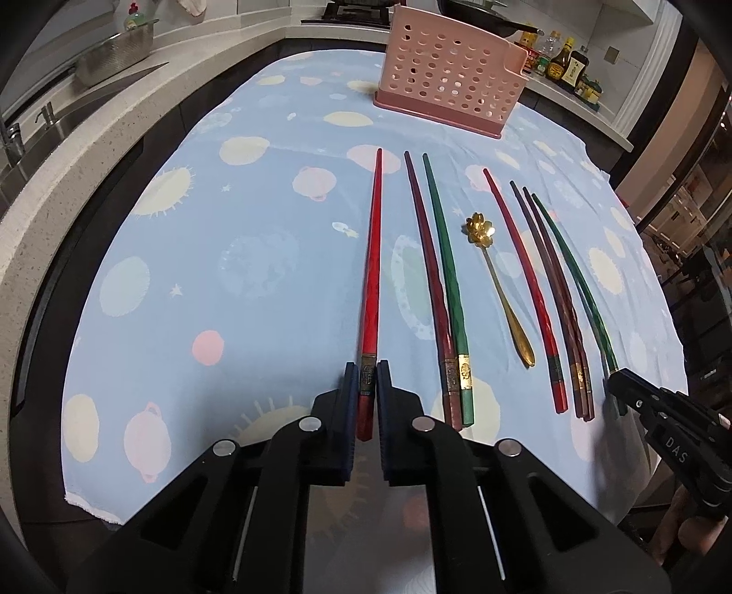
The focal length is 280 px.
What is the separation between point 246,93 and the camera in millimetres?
284

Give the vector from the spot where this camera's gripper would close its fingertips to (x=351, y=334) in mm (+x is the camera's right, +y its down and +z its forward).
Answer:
(-8, -14, 20)

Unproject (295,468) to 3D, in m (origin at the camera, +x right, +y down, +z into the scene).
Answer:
(-0.018, 0.043, 0.059)

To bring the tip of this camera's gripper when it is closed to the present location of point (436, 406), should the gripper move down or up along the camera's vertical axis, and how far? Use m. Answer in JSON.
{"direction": "down", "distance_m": 0.023}

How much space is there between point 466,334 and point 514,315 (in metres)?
0.044

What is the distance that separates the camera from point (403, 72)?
25.8 centimetres

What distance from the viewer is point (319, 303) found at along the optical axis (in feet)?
0.514

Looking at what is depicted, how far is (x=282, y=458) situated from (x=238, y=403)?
0.074 metres

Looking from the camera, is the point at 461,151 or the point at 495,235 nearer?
the point at 495,235

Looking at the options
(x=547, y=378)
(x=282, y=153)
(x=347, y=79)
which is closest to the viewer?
(x=547, y=378)

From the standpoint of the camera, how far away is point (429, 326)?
159 millimetres

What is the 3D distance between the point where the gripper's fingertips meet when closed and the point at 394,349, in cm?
2.5

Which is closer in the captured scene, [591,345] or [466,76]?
[591,345]

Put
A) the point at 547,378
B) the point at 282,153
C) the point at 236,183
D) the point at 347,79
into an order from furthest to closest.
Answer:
the point at 347,79 > the point at 282,153 > the point at 236,183 > the point at 547,378

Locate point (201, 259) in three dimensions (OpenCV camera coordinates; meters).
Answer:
(-0.107, -0.024, 0.159)

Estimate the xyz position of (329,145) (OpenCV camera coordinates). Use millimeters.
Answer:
(-35, -141, 235)

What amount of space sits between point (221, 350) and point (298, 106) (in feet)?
0.955

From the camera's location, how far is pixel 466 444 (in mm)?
70

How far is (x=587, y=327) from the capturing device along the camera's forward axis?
180 millimetres

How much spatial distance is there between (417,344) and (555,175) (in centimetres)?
34.6

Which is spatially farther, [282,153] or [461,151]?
[461,151]

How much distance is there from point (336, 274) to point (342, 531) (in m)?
0.142

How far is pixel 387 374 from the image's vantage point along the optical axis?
114 millimetres

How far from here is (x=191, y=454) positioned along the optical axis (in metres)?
0.104

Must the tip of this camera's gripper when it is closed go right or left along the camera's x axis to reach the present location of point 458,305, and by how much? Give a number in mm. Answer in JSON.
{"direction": "right", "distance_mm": 56}

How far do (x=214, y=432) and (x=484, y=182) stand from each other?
0.974ft

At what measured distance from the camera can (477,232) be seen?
196 millimetres
